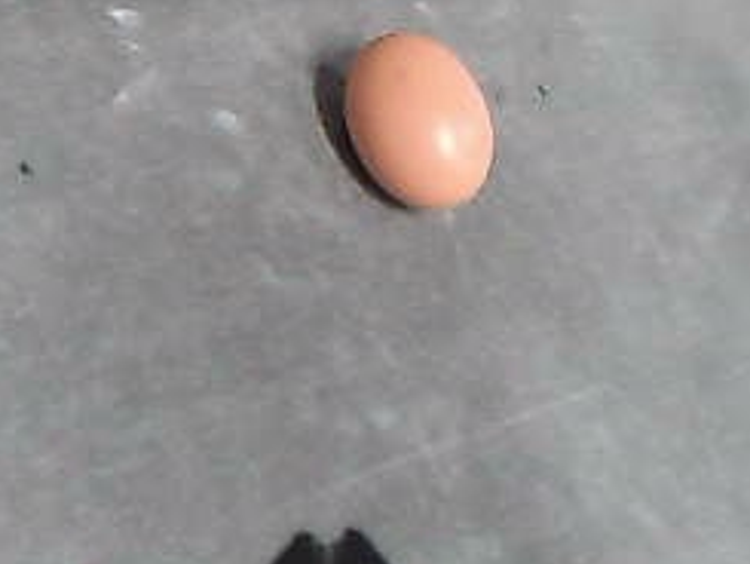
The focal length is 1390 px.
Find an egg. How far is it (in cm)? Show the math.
Pixel: (414, 102)
Edge pixels: (379, 42), (460, 204)
Apparent size = √((460 - 379)² + (204 - 42)²) = 181 px
Actual size ≈ 5.7 cm
Distance from the camera = focal length · actual size / apparent size = 1390 · 5.7 / 181 = 43.8 cm
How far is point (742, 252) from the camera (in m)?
0.536
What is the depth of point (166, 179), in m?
0.401
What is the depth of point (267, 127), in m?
0.433
